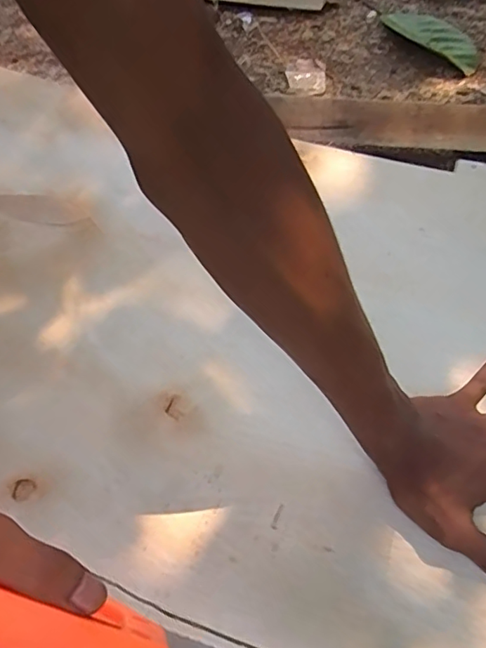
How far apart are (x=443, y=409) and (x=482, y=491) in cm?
6.6

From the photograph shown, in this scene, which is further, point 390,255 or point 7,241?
point 7,241

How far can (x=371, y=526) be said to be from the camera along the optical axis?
15.62 inches

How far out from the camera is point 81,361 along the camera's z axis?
1.704 feet

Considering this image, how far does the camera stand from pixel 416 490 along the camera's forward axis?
368mm

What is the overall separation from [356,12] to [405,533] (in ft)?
2.996

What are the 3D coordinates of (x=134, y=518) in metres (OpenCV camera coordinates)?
(-0.084, 0.152, 0.431)

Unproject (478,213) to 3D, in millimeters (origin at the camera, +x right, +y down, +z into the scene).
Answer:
(259, -122, 556)

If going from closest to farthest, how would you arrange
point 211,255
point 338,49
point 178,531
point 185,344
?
1. point 211,255
2. point 178,531
3. point 185,344
4. point 338,49

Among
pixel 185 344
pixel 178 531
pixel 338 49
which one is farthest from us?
pixel 338 49

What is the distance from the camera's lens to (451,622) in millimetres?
359

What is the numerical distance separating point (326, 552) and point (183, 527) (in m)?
0.111

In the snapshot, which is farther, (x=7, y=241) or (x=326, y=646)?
(x=7, y=241)

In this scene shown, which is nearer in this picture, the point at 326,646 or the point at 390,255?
the point at 326,646

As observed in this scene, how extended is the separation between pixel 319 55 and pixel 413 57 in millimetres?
156

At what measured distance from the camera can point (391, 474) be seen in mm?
379

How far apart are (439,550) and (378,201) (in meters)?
0.356

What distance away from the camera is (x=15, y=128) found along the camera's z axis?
2.224ft

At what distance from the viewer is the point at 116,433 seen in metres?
0.475

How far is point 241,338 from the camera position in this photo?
0.504m

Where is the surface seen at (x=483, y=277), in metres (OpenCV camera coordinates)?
(0.242, -0.047, 0.513)

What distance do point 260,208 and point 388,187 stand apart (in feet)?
1.186

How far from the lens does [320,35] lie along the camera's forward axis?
906 mm
